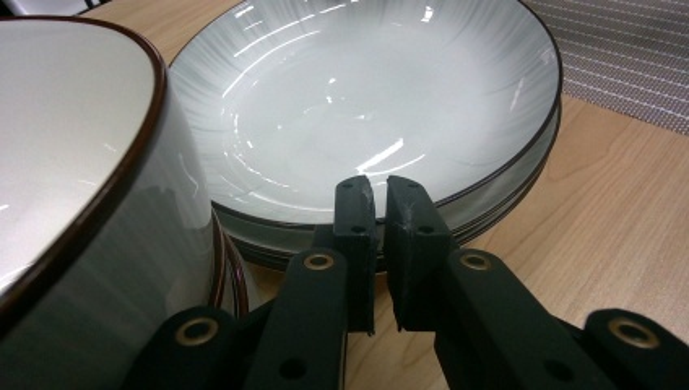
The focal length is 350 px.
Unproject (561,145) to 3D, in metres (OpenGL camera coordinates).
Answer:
(0.109, 0.025, -0.177)

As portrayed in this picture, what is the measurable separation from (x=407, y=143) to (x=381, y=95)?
3.7cm

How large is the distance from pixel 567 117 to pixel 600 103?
0.022 metres

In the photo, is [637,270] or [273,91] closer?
[637,270]

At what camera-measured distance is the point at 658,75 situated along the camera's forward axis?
0.645 ft

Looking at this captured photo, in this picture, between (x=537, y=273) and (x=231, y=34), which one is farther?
(x=231, y=34)

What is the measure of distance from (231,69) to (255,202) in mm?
91

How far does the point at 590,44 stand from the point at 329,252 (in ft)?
0.799

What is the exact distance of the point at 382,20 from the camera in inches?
8.37

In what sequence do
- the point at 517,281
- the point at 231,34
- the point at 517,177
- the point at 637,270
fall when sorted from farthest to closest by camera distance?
the point at 231,34, the point at 637,270, the point at 517,177, the point at 517,281

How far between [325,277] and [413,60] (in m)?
0.168

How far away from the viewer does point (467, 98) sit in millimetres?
177

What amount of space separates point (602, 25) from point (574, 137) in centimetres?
11.3

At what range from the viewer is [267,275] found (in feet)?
0.508

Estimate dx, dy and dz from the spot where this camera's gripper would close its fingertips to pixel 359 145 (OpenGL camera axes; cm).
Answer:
(-0.2, 3.3, -6.8)

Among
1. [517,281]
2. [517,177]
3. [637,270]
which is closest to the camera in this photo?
[517,281]

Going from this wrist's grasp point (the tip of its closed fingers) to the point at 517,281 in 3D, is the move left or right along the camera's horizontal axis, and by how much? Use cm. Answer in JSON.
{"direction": "right", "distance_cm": 2.2}

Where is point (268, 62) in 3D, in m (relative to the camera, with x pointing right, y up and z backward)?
(-0.046, 0.081, -0.214)

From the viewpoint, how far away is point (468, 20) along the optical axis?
0.188m

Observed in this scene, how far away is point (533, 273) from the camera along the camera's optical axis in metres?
0.140

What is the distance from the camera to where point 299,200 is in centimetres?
16.7

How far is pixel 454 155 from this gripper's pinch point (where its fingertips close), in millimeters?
71

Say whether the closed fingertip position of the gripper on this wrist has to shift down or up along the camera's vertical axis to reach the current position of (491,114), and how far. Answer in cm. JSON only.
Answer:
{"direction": "up", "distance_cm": 4.5}

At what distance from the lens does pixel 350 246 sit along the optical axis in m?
0.077

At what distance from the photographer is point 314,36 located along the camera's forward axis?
21.8cm

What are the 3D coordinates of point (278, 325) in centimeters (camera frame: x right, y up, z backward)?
(-1.0, -2.0, -5.4)

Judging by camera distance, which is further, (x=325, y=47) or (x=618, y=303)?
(x=325, y=47)
